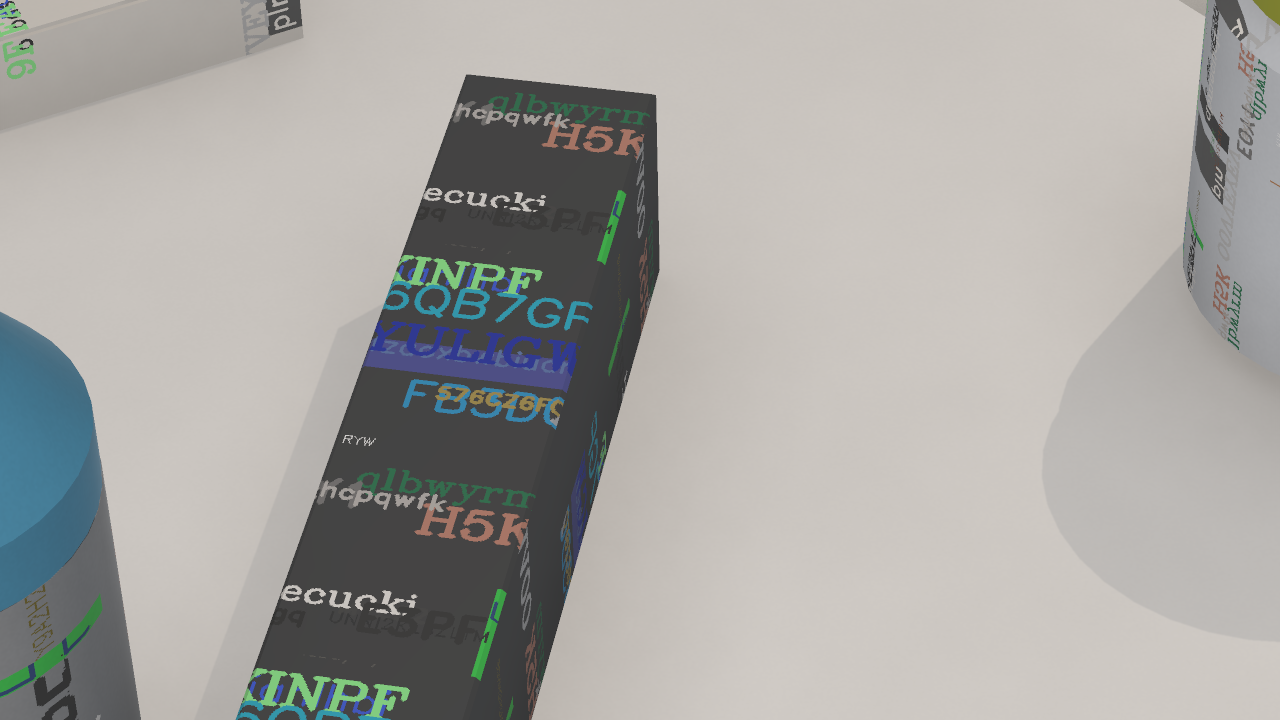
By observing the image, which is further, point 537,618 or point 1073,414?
point 1073,414

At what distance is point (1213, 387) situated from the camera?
2.557 ft

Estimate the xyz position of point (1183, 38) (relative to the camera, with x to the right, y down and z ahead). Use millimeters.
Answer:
(117, -69, 860)

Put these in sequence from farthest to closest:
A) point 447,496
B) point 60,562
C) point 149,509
point 149,509 → point 447,496 → point 60,562

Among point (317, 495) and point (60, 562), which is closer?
point (60, 562)

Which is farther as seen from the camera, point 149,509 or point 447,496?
point 149,509

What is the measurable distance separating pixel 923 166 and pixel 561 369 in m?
0.14

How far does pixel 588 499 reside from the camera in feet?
2.47

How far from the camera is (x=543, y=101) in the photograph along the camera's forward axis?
77.4 centimetres

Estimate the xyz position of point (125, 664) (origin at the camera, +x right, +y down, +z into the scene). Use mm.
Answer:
(-87, 52, 675)

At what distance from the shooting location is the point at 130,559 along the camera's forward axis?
75.0 cm

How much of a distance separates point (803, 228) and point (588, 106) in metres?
0.07

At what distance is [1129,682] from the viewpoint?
2.371 feet

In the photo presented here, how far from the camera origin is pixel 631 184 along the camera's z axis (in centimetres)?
75.9

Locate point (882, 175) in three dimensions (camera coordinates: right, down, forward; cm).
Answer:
(5.0, -3.8, 82.8)

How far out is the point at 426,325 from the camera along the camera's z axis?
0.73 meters

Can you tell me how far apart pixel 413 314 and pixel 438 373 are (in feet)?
0.06

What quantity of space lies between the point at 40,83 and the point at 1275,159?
26.5 centimetres

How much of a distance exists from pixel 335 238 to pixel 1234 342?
18.4 centimetres

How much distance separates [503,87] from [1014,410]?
0.12 metres

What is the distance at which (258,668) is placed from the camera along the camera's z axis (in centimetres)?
66.5

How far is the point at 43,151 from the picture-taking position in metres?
0.84

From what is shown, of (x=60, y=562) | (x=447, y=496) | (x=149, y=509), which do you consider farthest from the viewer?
(x=149, y=509)
